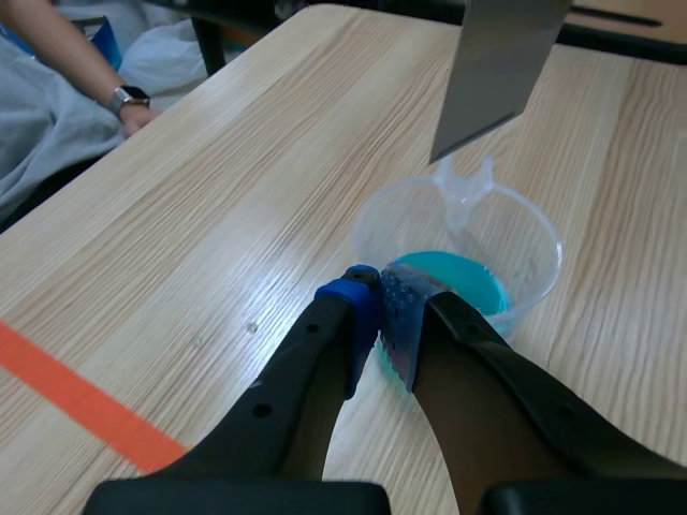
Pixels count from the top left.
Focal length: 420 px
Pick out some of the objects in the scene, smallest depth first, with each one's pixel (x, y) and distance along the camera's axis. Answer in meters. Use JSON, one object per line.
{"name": "clear plastic cup", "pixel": [484, 222], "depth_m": 0.227}
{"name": "orange tape strip", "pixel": [134, 438], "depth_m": 0.227}
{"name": "smartwatch", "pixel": [125, 94], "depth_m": 0.677}

